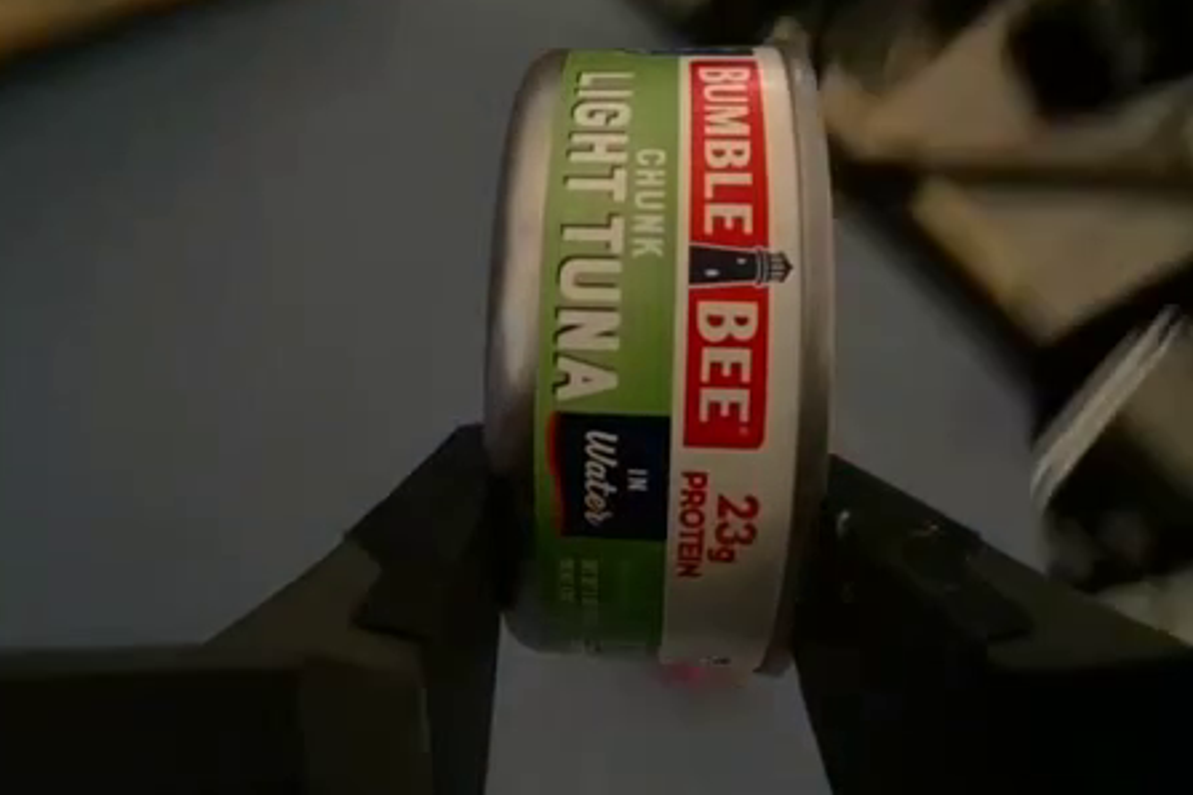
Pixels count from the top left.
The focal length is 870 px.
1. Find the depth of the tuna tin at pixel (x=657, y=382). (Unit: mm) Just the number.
82
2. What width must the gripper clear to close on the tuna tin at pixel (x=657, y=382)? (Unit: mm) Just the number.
33
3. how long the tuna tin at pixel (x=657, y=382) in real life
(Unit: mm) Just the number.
66
